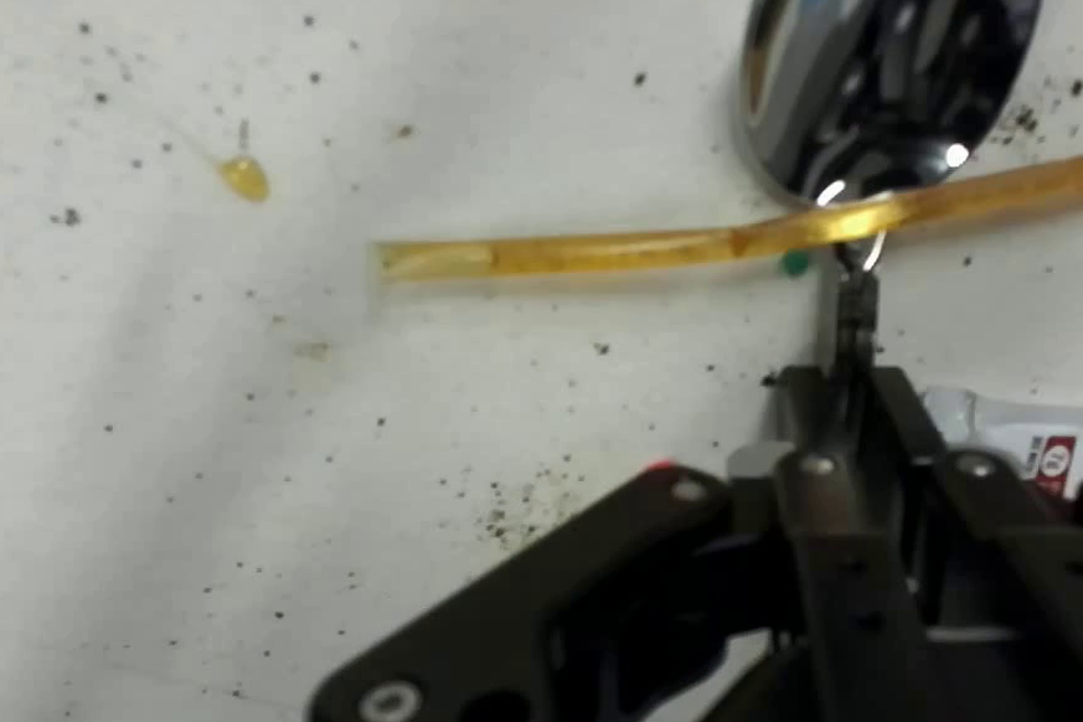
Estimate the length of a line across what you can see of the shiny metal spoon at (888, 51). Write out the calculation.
Actual size: about 4.3 cm
Opposite edges: (739, 51), (1027, 51)
Size in pixels = 1027 - 739 = 288 px
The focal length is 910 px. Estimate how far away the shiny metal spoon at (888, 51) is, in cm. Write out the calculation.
Depth = focal length * actual size / size in pixels = 910 * 4.3 / 288 = 13.6 cm
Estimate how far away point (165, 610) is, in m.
0.167
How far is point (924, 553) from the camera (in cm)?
13.0
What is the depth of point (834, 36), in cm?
13.0
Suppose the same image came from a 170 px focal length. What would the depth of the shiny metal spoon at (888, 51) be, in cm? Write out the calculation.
Depth = focal length * actual size / size in pixels = 170 * 4.3 / 288 = 2.5 cm
